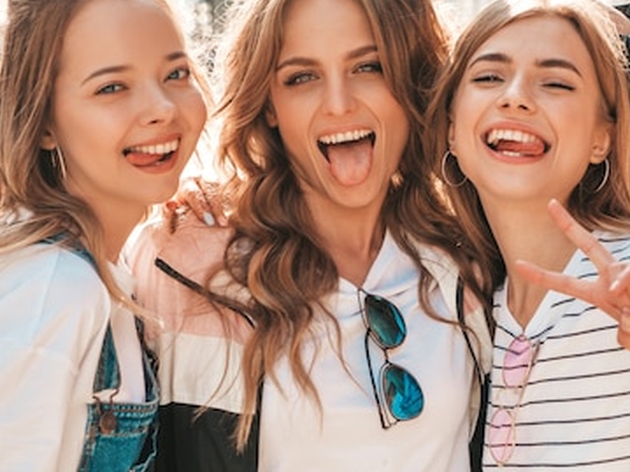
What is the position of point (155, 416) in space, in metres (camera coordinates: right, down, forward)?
(-0.27, 0.31, 2.34)

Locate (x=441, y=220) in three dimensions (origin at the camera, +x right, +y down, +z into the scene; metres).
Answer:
(0.27, -0.03, 2.87)

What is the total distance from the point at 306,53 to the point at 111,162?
1.61 feet

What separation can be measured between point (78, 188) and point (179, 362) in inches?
14.9

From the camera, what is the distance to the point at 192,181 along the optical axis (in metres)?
2.95

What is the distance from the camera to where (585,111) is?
2642 millimetres

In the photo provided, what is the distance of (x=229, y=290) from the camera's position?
2523 mm

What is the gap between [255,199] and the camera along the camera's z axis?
2.79 meters

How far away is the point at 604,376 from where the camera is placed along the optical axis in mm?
2312

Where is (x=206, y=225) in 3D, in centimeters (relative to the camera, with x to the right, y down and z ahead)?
(-22, -2, 274)

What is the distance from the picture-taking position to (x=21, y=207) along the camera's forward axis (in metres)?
2.41

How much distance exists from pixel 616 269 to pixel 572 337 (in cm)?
29

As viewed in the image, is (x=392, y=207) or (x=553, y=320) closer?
(x=553, y=320)

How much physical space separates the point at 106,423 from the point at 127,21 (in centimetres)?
76

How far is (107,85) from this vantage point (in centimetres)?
251

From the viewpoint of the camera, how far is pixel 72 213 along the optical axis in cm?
237

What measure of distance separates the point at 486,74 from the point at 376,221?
0.40 m

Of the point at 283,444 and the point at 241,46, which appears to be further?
the point at 241,46

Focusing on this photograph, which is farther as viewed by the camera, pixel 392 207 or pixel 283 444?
pixel 392 207

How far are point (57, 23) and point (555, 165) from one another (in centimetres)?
96

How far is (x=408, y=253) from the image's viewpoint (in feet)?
8.96
